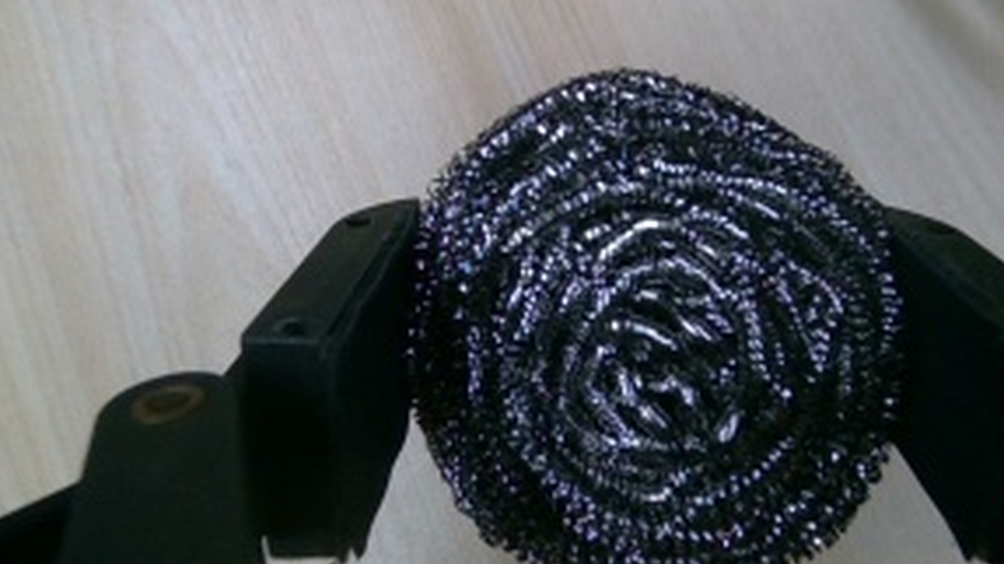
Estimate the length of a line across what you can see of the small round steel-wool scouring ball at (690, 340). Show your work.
Real span ≈ 4.7 cm
Opposite edges: (413, 323), (898, 353)
Span in the image = √((898 - 413)² + (353 - 323)²) = 486 px
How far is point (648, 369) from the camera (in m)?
0.067
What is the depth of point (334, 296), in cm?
7.2
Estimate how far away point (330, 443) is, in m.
0.066
